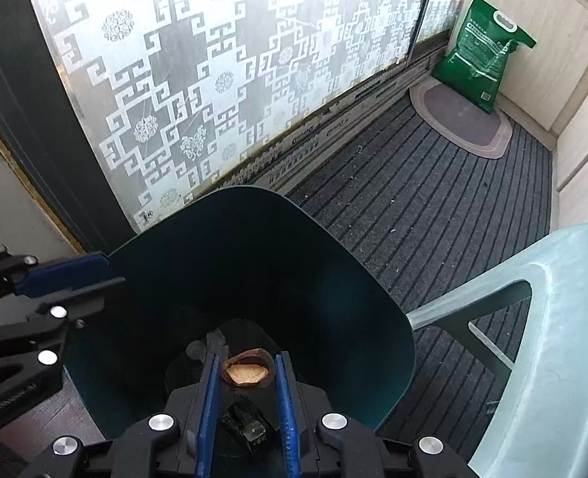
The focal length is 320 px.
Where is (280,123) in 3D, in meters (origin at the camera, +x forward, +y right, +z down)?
(0.503, -0.017, -0.190)

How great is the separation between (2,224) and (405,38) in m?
0.920

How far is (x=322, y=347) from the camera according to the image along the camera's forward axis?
0.352 meters

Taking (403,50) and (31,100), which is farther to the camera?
(403,50)

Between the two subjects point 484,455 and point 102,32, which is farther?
point 102,32

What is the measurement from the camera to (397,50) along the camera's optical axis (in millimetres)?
719

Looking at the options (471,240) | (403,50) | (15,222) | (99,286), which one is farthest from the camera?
(403,50)

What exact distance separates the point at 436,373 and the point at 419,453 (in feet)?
1.682

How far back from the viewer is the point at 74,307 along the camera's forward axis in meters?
0.119

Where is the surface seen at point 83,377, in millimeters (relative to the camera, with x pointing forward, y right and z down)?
(176, -148, 96)

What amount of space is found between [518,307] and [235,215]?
2.152 feet

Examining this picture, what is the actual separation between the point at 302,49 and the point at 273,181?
241mm

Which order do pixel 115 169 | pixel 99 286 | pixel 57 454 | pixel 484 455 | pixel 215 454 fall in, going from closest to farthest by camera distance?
1. pixel 57 454
2. pixel 484 455
3. pixel 99 286
4. pixel 115 169
5. pixel 215 454

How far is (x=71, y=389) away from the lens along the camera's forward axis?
1.643 ft

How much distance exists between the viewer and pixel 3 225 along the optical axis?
154 mm

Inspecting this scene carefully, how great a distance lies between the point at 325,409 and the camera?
0.082 meters

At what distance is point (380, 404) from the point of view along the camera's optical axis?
209mm

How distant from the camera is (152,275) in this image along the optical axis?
0.874 ft

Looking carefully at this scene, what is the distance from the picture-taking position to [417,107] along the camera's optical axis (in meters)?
0.893

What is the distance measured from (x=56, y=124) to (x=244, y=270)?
252 mm

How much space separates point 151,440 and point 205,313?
0.361 meters

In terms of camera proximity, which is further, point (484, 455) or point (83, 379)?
point (83, 379)

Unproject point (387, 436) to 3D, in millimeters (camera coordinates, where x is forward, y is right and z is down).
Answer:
(424, 162, 304)
